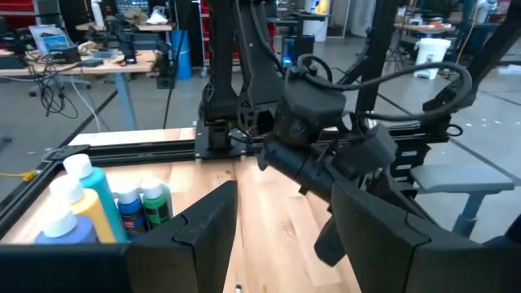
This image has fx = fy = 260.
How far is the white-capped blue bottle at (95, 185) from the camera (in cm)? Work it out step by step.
Actual size: about 11.4 cm
Edge pixels: (74, 155), (122, 223)
Apparent size = sqrt((122 - 74)^2 + (223 - 155)^2) = 83 px
Depth = focal length * actual size / apparent size = 260 * 11.4 / 83 = 35.7 cm
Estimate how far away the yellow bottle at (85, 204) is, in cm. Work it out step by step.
Actual size: about 9.5 cm
Edge pixels: (58, 177), (112, 231)
Apparent size = sqrt((112 - 58)^2 + (231 - 177)^2) = 76 px
Depth = focal length * actual size / apparent size = 260 * 9.5 / 76 = 32.5 cm
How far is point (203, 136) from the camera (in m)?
0.695
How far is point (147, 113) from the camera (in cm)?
294.7
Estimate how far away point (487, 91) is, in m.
4.039
